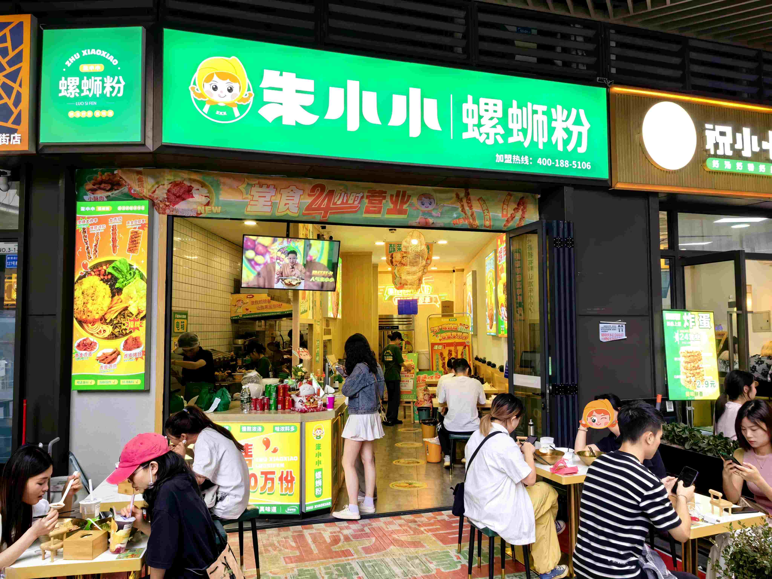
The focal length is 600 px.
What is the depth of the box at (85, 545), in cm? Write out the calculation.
Edge pixels: (63, 545), (108, 545)
Actual size ≈ 18.5 cm
Size in pixels = 108 - 63 = 45 px
Depth = focal length × actual size / size in pixels = 600 × 18.5 / 45 = 246.7 cm
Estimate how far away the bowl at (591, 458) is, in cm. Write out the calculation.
Edge pixels: (576, 453), (603, 453)
Actual size ≈ 18.5 cm
Size in pixels = 603 - 576 = 27 px
Depth = focal length × actual size / size in pixels = 600 × 18.5 / 27 = 411.1 cm
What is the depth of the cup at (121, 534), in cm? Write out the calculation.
Edge pixels: (124, 516), (114, 553)
Actual size ≈ 16.1 cm
Size in pixels = √((124 - 114)² + (553 - 516)²) = 38 px
Depth = focal length × actual size / size in pixels = 600 × 16.1 / 38 = 254.2 cm
